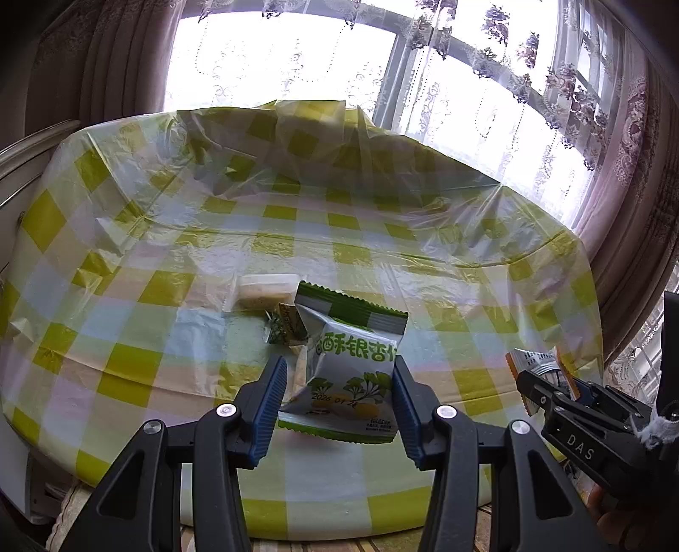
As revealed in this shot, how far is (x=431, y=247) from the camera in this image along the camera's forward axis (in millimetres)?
457

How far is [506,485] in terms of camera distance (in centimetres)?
4.4

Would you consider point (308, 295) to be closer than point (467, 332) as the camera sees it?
Yes

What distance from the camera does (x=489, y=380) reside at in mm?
247

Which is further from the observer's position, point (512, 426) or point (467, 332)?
point (467, 332)

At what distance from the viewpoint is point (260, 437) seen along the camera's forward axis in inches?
2.76

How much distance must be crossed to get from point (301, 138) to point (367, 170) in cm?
16.3

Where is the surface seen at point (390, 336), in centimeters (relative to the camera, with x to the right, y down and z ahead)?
(2.6, 2.0, 12.1)

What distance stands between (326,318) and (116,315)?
0.236 metres

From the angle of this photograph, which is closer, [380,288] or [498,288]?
[380,288]

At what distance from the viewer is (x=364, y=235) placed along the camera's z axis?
1.412 ft

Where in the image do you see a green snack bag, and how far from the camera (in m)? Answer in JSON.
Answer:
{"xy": [348, 373], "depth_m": 0.100}

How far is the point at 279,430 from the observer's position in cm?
17.2

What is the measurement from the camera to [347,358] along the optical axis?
0.335ft

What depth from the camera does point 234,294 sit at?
25.1cm

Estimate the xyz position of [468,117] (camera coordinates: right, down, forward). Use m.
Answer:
(0.412, -0.543, 0.594)

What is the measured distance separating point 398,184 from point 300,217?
0.858 ft

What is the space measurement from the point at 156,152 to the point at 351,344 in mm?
481
